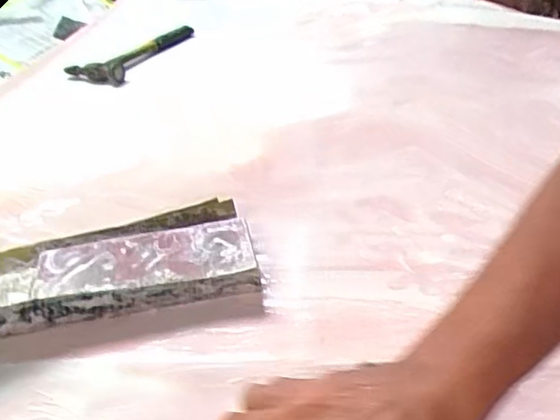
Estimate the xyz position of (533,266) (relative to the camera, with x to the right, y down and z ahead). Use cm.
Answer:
(13.3, 3.0, 29.9)

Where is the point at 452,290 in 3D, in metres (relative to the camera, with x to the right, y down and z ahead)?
(0.144, 0.067, 0.475)

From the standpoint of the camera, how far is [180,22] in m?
1.302

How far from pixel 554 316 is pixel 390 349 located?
0.148m

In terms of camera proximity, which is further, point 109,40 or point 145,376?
point 109,40

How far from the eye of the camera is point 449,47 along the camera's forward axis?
2.958 feet

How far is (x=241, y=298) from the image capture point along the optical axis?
0.463 m

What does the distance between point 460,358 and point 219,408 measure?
177 millimetres

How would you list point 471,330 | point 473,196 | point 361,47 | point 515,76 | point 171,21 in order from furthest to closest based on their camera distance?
point 171,21 > point 361,47 > point 515,76 > point 473,196 > point 471,330

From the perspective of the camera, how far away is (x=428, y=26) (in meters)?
0.985

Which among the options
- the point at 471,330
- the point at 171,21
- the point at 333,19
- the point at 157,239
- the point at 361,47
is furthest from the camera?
the point at 171,21

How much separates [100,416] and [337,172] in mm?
339

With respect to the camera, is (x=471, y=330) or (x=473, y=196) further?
(x=473, y=196)

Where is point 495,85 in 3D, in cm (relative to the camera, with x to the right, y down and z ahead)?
(29.3, -16.9, 77.6)

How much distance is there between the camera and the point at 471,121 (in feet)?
2.235

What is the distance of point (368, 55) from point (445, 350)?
2.048 ft

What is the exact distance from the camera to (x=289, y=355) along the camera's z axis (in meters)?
0.424

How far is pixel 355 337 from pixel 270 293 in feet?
0.258

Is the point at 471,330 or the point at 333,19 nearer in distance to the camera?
the point at 471,330

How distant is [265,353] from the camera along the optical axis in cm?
42.6

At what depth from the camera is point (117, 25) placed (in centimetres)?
139.3

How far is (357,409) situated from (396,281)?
19.0 cm

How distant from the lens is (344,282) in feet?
1.582
